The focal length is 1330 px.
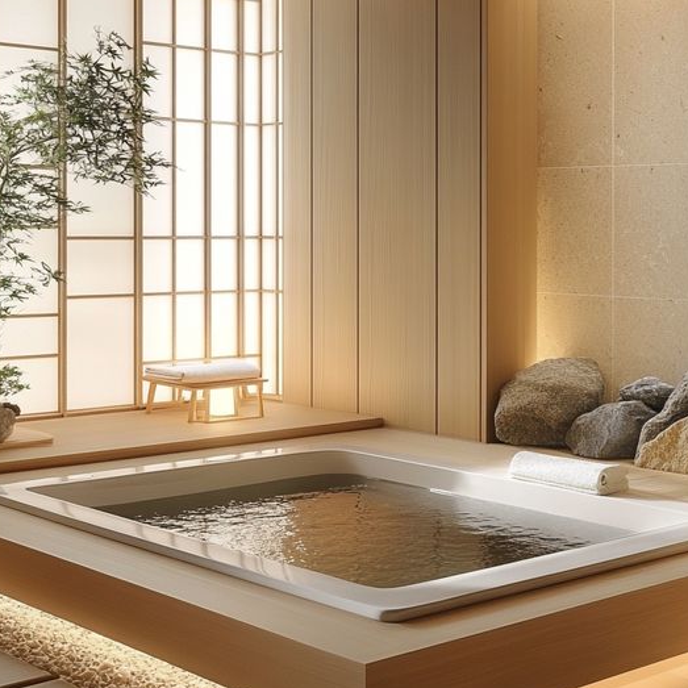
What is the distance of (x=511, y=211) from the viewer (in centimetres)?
644

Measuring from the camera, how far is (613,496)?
16.2 ft

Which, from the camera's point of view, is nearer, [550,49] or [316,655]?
[316,655]

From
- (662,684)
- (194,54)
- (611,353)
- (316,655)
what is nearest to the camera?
(316,655)

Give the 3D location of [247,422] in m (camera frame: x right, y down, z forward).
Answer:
(-0.48, 0.39, 6.65)

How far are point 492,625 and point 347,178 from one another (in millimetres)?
4052

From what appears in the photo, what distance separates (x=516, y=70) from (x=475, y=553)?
2.84 metres

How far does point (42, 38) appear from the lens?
22.7ft

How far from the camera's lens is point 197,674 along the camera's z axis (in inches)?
136

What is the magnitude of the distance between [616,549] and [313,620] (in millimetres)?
1090

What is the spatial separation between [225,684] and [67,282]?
162 inches

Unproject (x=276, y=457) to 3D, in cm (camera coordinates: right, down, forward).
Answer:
(-29, 49, 575)

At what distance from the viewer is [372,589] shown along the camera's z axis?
138 inches

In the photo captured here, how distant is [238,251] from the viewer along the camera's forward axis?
7.88 m

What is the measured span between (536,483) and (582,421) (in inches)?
36.0

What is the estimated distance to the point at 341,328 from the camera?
7.11 m

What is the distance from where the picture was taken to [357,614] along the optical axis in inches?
133

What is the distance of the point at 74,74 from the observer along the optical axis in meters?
7.09

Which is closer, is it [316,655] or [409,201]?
[316,655]

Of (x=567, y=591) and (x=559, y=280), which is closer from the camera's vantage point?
(x=567, y=591)

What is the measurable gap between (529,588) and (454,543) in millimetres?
978

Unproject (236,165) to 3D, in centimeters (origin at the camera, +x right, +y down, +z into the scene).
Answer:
(-64, -106, 784)

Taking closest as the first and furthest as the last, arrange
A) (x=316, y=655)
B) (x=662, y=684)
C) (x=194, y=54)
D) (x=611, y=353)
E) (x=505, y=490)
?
(x=316, y=655) → (x=662, y=684) → (x=505, y=490) → (x=611, y=353) → (x=194, y=54)
